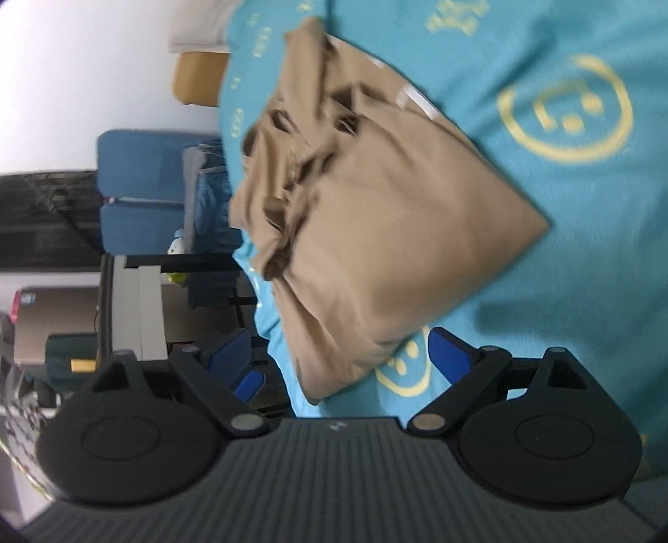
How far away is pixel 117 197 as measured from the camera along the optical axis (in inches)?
48.47

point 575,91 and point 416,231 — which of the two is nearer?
point 575,91

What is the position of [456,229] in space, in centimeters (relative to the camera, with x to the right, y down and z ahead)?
(6.7, -1.6, 16.9)

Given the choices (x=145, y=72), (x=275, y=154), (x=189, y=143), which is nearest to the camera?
(x=275, y=154)

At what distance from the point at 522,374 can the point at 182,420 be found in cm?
9.3

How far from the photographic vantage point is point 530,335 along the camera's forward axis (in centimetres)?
14.1

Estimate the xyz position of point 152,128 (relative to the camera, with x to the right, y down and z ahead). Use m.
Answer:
(-0.826, -0.577, 1.109)

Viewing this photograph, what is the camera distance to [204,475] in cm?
3.9

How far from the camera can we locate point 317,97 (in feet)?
0.939

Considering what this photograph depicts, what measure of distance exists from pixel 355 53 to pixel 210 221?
100.3 centimetres

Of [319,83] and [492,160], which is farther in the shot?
[319,83]

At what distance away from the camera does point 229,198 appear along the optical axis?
3.603 feet

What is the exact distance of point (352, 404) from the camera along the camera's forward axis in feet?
0.919

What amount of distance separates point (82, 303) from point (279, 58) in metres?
2.049

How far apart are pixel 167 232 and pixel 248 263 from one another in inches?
47.62

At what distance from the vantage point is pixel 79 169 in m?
1.061

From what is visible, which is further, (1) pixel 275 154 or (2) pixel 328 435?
(1) pixel 275 154

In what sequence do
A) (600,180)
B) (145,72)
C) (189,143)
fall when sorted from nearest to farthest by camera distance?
(600,180)
(145,72)
(189,143)

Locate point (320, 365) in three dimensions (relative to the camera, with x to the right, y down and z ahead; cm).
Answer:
(-1.7, 9.5, 26.7)

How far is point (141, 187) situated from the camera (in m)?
1.246

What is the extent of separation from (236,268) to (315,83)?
83.2 centimetres

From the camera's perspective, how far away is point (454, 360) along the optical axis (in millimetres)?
106

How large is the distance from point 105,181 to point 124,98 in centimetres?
42.1
